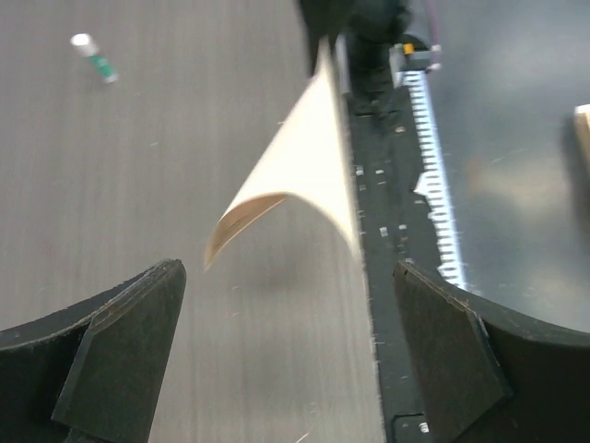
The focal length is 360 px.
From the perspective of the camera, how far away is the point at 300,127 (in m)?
0.203

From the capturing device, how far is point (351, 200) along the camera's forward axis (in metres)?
0.509

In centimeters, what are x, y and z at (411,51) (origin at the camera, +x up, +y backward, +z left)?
(27.6, -57.7, -18.6)

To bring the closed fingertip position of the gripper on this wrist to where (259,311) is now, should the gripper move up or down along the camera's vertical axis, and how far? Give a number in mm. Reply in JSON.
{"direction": "down", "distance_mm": 96}

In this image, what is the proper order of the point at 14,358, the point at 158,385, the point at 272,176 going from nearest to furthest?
1. the point at 14,358
2. the point at 158,385
3. the point at 272,176

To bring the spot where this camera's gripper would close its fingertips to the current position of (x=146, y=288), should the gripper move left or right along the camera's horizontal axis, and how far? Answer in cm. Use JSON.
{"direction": "left", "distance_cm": 4.3}

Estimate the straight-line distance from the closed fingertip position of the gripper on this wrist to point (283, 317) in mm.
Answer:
336

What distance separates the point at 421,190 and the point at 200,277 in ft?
1.076

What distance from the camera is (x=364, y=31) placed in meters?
0.463

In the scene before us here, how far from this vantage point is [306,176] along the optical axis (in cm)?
20.0

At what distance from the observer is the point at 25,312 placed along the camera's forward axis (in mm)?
476

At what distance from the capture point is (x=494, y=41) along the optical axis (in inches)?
22.67

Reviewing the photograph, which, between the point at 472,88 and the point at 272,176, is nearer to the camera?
the point at 272,176

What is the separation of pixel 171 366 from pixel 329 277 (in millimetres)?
232

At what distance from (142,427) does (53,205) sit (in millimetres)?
518

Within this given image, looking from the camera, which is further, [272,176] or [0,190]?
[0,190]

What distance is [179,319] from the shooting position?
1.542 ft

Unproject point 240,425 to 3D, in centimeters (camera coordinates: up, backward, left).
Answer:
(-24.5, -43.5, 6.7)

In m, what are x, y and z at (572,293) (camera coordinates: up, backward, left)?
(-0.091, -0.467, -0.362)

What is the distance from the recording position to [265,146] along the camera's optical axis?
1.758 ft

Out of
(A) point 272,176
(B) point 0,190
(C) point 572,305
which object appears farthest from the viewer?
(B) point 0,190

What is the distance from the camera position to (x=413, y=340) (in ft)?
0.413

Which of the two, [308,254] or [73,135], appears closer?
[308,254]

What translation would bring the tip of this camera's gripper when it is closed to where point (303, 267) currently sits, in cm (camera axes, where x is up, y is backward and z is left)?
(-4.0, -33.7, -1.4)

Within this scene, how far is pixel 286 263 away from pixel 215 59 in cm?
35.0

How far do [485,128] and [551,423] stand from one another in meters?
0.556

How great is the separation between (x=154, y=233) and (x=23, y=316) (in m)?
0.200
